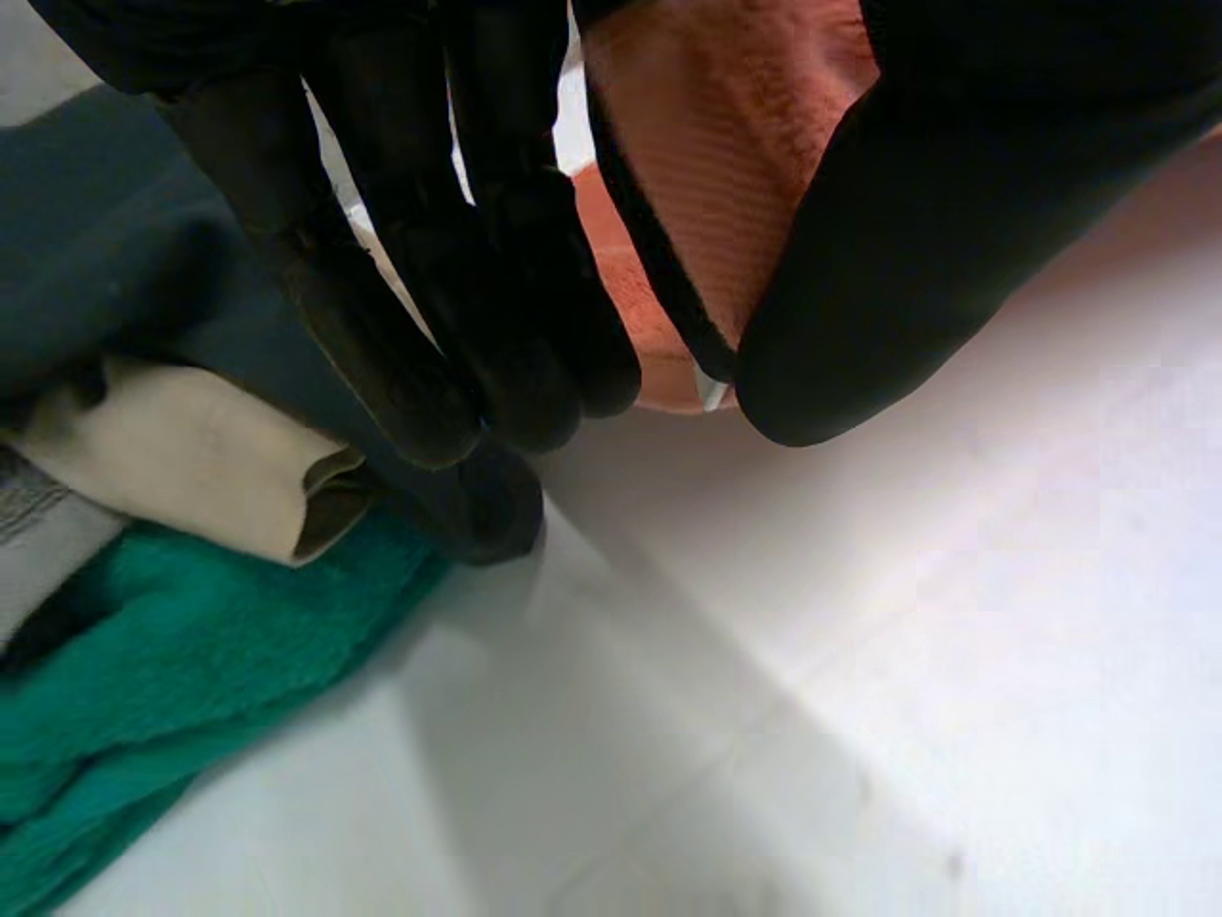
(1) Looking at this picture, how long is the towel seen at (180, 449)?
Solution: 9.7 cm
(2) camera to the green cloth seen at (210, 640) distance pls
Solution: 21.1 cm
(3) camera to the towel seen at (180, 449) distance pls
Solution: 19.6 cm
